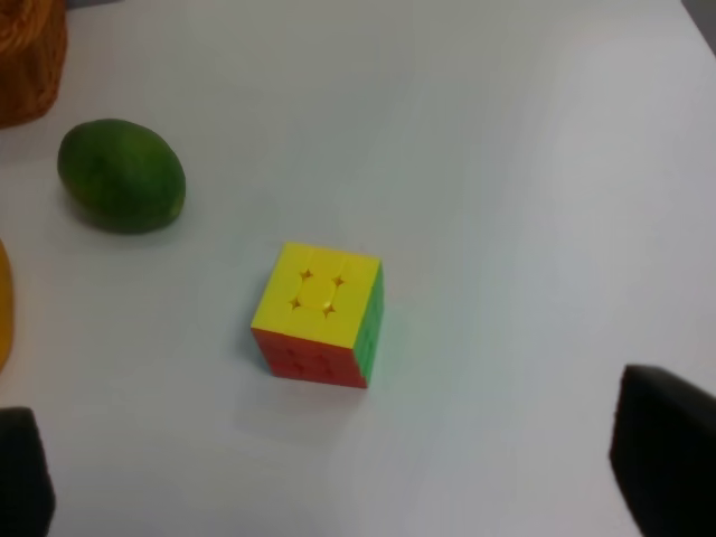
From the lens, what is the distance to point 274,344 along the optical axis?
13.27 inches

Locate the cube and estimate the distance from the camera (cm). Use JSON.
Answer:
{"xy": [319, 314], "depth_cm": 32.9}

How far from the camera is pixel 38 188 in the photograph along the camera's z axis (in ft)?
1.491

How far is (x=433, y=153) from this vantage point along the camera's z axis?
453 millimetres

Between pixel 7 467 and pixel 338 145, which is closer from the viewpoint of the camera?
pixel 7 467

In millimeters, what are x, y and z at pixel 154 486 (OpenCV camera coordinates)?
(-104, 101, 344)

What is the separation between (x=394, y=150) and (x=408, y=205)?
0.047m

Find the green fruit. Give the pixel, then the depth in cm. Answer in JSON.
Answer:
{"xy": [121, 176], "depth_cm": 38.7}

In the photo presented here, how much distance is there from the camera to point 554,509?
13.04 inches

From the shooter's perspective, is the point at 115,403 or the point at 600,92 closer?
the point at 115,403

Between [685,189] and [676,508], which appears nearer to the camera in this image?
[676,508]

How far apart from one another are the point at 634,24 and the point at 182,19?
34.3cm

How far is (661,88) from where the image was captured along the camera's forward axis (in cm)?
47.4

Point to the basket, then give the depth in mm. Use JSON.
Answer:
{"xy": [28, 56], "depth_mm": 443}

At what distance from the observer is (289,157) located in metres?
0.457

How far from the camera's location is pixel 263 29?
1.731 feet

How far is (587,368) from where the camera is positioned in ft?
1.202

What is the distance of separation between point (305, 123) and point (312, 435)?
22.2cm

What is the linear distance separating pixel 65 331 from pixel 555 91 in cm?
35.2

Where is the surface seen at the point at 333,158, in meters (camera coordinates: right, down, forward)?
(-0.020, -0.083, 0.455)
